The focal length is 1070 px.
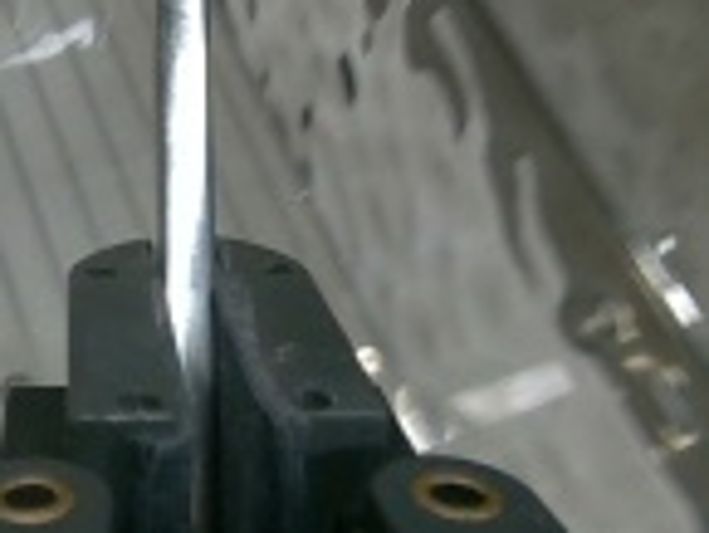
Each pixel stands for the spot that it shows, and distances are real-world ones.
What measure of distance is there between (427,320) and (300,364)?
0.435ft

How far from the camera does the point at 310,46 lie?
21.9 centimetres

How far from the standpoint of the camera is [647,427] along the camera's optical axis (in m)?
0.231

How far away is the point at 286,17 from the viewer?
0.226 meters

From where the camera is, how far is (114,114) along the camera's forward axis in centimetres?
22.8

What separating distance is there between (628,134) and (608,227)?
0.019 metres

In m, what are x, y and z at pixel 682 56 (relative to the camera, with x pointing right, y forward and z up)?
(0.054, 0.201, 0.036)

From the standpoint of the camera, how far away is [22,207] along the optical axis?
0.210 meters

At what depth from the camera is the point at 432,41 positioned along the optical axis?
182 mm

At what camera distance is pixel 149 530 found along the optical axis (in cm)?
7.8

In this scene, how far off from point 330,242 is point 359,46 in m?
0.044

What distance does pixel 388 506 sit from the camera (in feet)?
0.238

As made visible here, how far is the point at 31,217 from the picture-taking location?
0.210 m

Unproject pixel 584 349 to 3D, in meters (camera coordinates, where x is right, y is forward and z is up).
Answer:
(0.045, 0.237, -0.017)

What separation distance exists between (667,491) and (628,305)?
0.037 metres

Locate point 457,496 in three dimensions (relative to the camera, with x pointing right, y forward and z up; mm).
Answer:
(6, 76, -16)
